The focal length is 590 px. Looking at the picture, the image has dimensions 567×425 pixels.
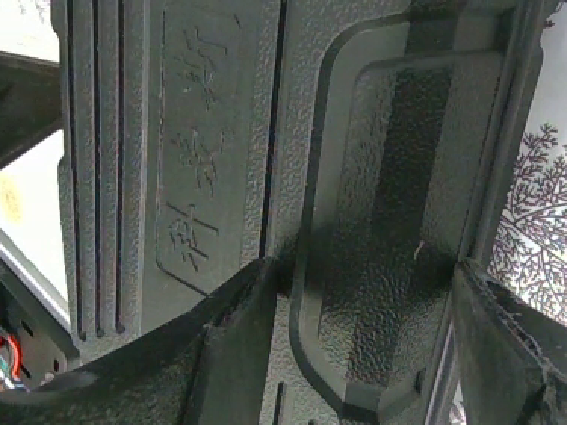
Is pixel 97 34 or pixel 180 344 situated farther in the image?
pixel 97 34

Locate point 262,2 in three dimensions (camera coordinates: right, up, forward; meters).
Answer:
(-0.005, 0.047, 0.132)

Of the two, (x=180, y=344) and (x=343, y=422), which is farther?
(x=343, y=422)

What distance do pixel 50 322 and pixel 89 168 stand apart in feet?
0.77

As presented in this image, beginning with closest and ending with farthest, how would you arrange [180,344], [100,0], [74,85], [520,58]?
[180,344]
[520,58]
[100,0]
[74,85]

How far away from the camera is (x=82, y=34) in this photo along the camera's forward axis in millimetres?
184

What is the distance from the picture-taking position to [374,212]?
123 mm

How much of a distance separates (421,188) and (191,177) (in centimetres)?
7.1

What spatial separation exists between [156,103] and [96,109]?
0.03 m

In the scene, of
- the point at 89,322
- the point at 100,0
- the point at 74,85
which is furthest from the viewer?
the point at 89,322

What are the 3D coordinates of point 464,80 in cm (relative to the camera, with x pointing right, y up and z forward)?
(3.6, 2.6, 11.4)

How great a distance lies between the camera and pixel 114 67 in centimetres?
17.8

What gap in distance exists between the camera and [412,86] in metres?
0.11

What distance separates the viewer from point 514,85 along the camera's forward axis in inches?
4.82

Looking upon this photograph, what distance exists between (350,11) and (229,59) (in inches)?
1.55

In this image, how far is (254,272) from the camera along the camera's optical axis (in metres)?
0.13

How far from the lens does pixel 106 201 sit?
0.20 meters

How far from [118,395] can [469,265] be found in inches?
3.38

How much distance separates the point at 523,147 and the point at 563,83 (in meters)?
0.02

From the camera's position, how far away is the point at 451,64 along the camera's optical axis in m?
0.11

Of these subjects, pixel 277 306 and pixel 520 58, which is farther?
pixel 277 306

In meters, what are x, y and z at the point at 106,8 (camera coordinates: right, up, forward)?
(-0.049, 0.058, 0.173)

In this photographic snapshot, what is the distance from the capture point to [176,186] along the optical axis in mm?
173
